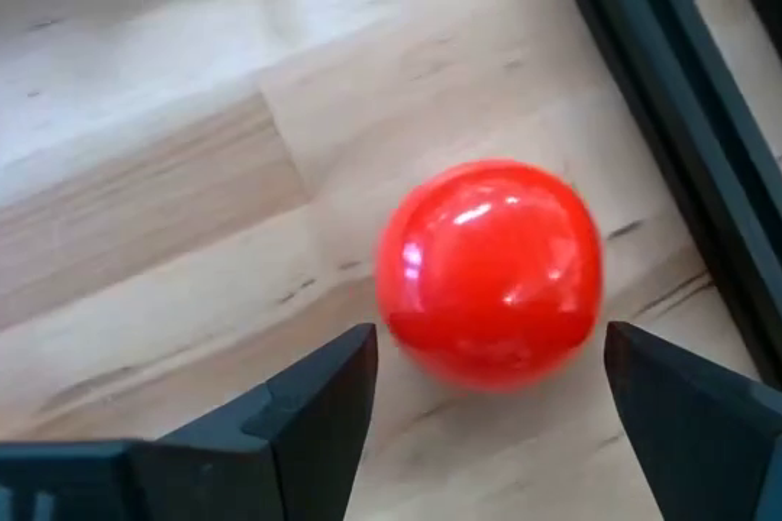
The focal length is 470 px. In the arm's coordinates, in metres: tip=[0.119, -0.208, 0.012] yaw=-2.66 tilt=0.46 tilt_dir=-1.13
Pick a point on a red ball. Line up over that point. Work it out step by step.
Red ball: pixel (491, 253)
Where the gripper would land: (497, 344)
Error right in the image ≈ -0.002 m
Error up in the image ≈ 0.020 m
Image right, in the arm's axes = (cos(yaw), sin(yaw)) = (cos(-2.66), sin(-2.66)) = (-0.886, -0.463)
Image up, in the arm's axes = (-sin(yaw), cos(yaw)) = (0.463, -0.886)
Move = error right * image right + error up * image up = -0.002 * (-0.886, -0.463) + 0.020 * (0.463, -0.886) = (0.011, -0.017) m
New position = tip + move = (0.119, -0.208) + (0.011, -0.017) = (0.130, -0.225) m
Length of the move = sqrt(0.011^2 + (-0.017)^2) = 0.02025 m
Lined up already (within 0.02 m)? 0.02025 >= 0.02, so no
